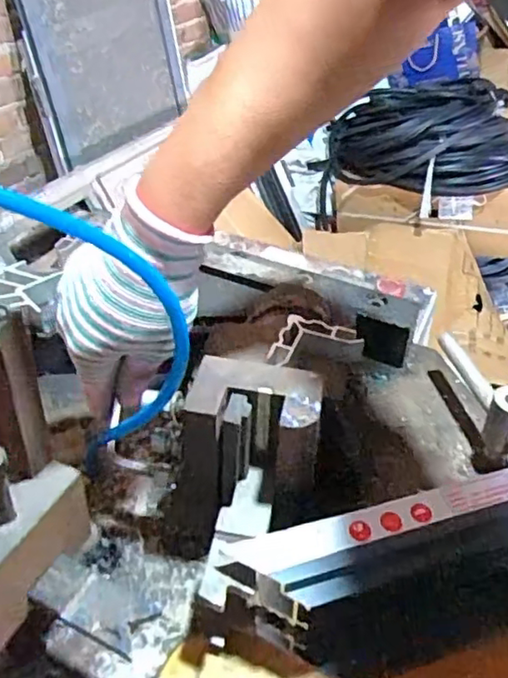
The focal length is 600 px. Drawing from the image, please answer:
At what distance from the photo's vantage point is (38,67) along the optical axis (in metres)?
1.287

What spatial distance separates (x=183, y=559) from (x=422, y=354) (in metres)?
0.292

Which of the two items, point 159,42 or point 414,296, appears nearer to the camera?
point 414,296

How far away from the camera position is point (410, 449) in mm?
510

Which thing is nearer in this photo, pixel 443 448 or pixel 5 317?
pixel 5 317

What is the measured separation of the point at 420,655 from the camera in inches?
15.37

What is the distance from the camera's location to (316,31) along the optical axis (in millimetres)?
310

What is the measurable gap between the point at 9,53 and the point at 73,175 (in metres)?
0.305

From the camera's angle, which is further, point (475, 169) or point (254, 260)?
point (475, 169)

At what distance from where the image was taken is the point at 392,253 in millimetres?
1773

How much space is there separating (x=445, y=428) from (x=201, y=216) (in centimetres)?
30.6

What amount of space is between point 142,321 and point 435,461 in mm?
277

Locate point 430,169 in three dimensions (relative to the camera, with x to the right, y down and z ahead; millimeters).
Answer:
(506, -486, 1634)

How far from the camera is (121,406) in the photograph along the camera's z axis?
425 mm

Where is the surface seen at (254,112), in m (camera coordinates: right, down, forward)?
(0.000, -0.129, 0.324)

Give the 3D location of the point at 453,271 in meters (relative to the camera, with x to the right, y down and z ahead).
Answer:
(0.580, -0.203, 1.704)

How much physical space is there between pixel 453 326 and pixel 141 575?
1320 millimetres

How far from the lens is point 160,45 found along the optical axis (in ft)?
5.345

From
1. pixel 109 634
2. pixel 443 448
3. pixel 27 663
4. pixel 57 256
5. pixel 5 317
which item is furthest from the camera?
pixel 57 256

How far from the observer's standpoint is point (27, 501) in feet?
1.107

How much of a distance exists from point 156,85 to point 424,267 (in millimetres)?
939

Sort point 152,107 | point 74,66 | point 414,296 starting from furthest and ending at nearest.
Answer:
point 152,107 → point 74,66 → point 414,296

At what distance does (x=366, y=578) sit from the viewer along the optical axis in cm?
36.3
